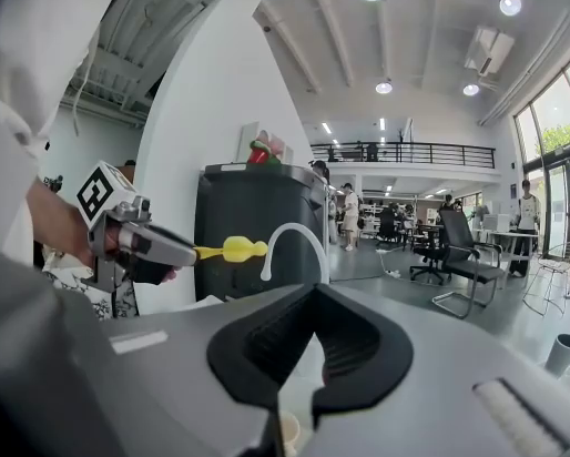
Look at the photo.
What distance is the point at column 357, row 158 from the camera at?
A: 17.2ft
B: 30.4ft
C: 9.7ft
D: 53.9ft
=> A: 17.2ft
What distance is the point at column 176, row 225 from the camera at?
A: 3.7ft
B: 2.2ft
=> B: 2.2ft
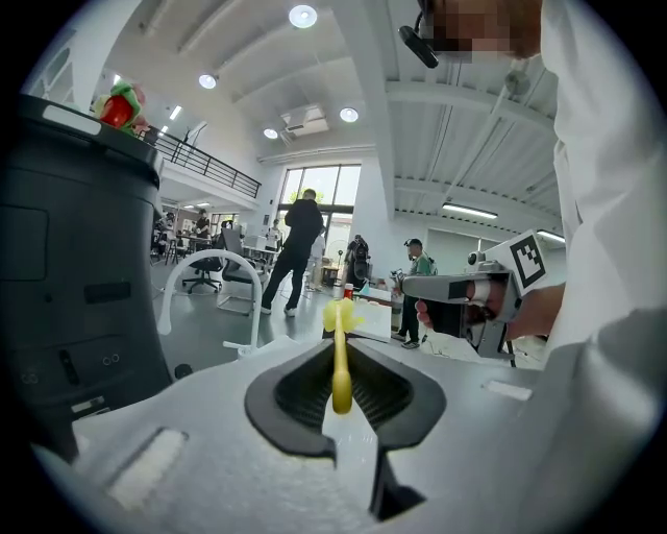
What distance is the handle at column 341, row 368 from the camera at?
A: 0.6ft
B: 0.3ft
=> B: 0.3ft
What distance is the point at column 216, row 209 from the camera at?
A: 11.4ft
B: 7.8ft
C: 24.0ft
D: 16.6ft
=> D: 16.6ft
